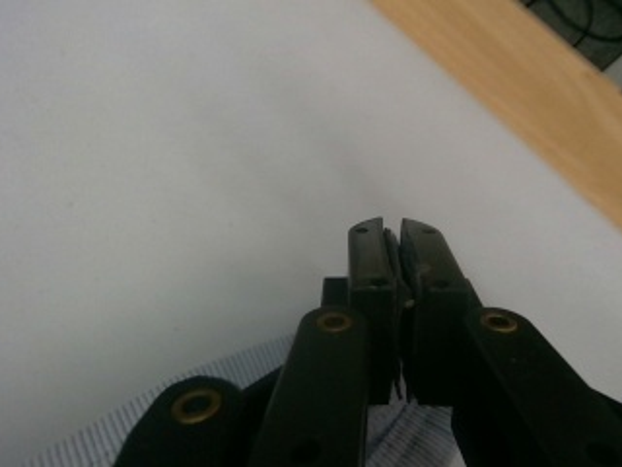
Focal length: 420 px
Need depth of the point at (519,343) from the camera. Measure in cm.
About 6.4 centimetres.
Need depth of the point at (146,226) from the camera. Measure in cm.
About 14.7 centimetres.
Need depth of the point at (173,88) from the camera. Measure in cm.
About 16.8 centimetres.
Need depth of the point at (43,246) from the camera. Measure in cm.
About 14.1 centimetres.
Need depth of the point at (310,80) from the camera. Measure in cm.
About 17.6 centimetres.
